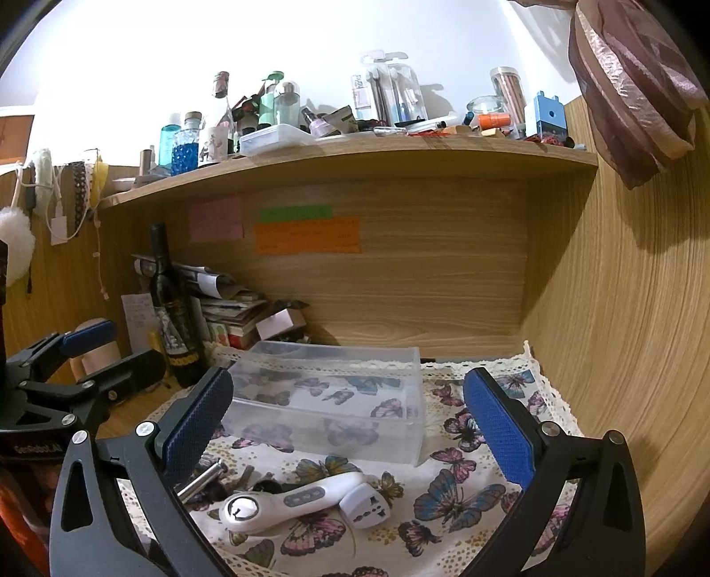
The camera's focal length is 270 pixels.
Estimate the camera's range to the spot at 296,152.
25 cm
distance from camera to the spot at 151,339?
43 cm
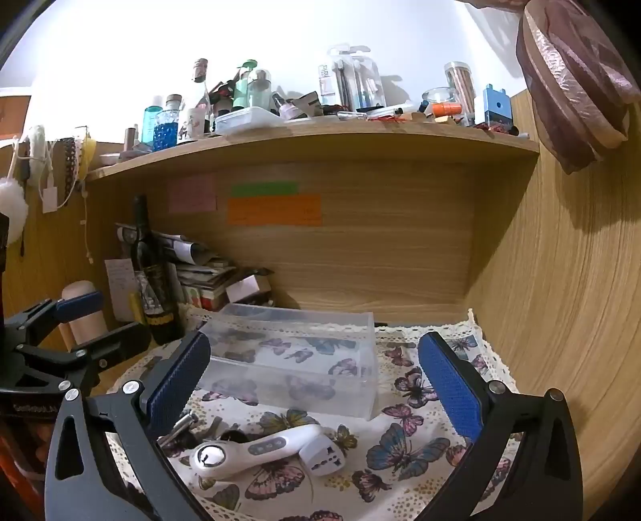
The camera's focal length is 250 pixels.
Estimate the camera's range to the spot at 396,276.
49 cm
distance from camera to the spot at 179,169?
41 cm
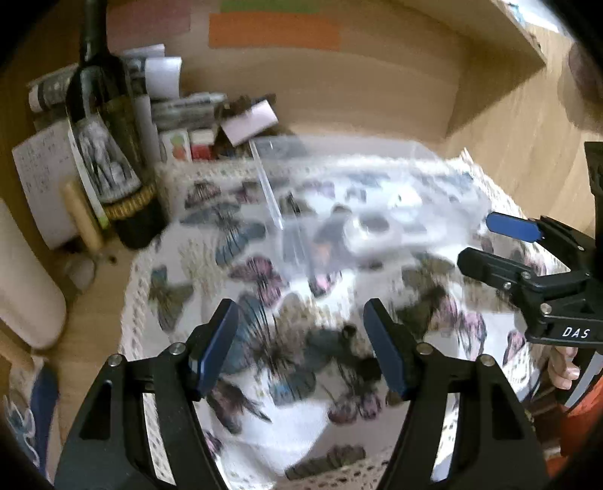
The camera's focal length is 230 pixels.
Estimate the camera's range to the spot at 264,300.
18 cm
distance from camera to the spot at 304,188?
31 cm
